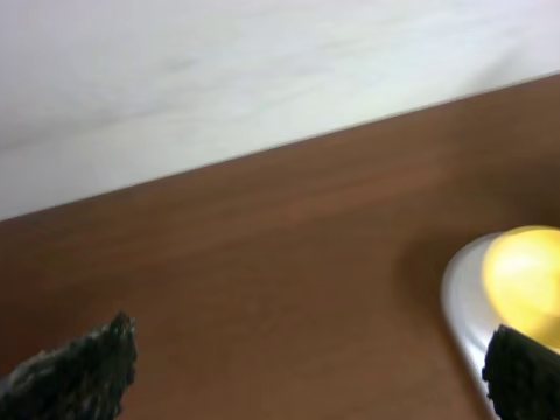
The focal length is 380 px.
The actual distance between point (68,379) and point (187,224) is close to 478 mm.
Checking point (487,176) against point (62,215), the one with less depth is point (487,176).
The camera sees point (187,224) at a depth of 544 mm.
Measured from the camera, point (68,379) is 75 mm away.
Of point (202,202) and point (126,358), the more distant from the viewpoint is point (202,202).
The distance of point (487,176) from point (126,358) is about 511 mm.
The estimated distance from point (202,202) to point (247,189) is 68 mm.
